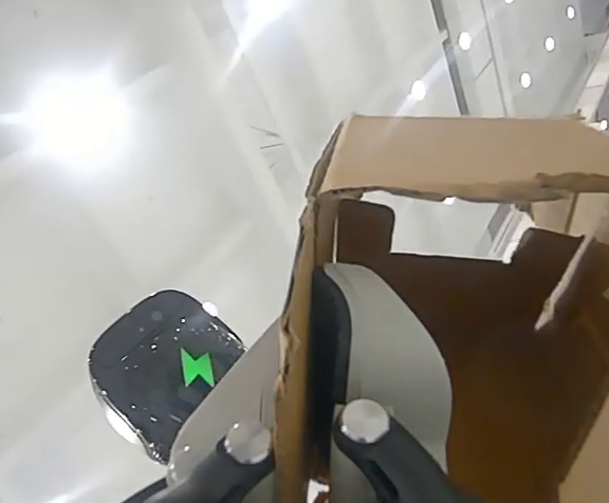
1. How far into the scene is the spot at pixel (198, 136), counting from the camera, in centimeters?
455.0
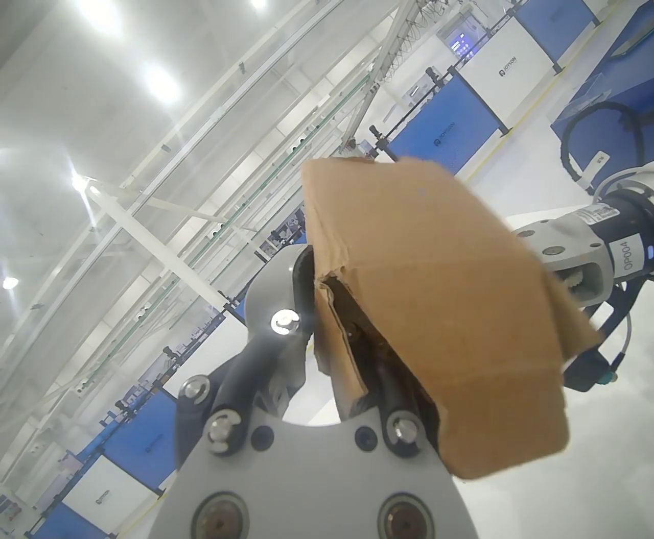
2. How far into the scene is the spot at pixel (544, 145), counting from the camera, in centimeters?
224.3
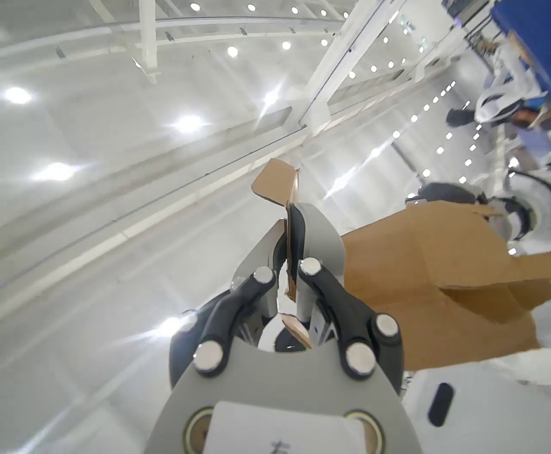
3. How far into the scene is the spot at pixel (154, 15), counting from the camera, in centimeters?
265.2
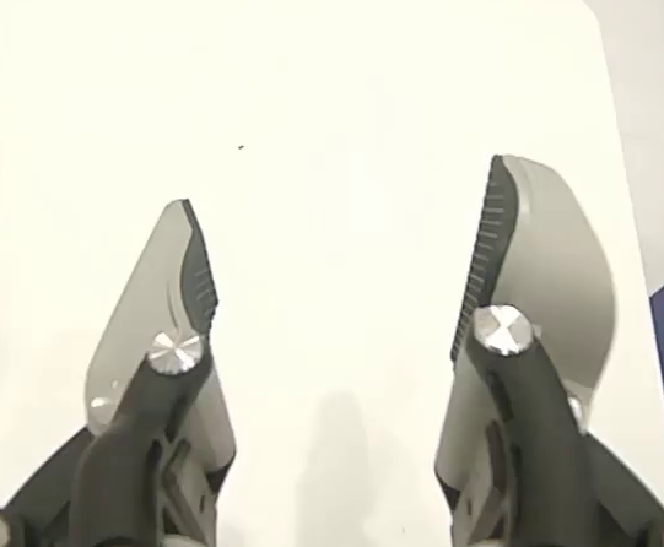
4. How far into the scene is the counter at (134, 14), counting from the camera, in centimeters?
36.9
